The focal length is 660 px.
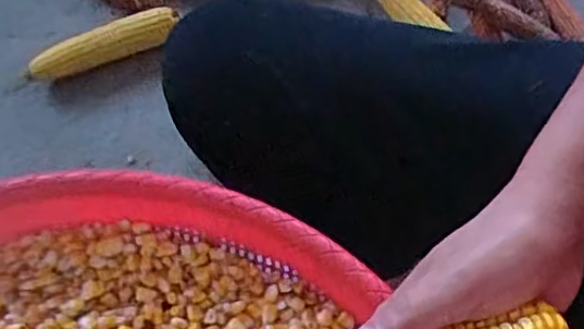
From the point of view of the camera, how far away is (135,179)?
391mm

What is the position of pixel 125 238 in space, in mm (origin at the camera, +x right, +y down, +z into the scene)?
(-101, 44, 420)

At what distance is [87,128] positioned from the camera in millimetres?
923

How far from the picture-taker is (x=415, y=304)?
284 millimetres

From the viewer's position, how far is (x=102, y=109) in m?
0.92

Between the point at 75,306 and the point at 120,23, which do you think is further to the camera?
the point at 120,23

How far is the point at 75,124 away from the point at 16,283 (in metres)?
0.54

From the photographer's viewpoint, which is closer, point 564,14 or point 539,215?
point 539,215

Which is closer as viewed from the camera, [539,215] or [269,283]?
[539,215]

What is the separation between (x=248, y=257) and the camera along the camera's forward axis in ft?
1.37

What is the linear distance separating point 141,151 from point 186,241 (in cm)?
50.3

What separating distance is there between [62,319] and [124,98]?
0.54 meters

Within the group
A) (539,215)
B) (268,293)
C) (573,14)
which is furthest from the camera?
(573,14)

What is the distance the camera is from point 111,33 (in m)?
0.90

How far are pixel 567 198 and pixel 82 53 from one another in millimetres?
758

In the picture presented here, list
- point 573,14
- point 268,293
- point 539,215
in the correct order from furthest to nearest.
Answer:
point 573,14 → point 268,293 → point 539,215

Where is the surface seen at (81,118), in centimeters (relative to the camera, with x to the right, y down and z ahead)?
(-28.3, -6.4, 92.9)

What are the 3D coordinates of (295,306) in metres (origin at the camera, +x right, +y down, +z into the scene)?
(0.003, 0.084, 0.400)

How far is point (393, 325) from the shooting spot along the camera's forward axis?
0.28 metres

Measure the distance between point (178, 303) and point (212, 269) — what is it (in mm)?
28

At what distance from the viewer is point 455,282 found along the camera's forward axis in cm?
28.3

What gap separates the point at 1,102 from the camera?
0.97 metres

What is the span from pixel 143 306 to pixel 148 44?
0.58m
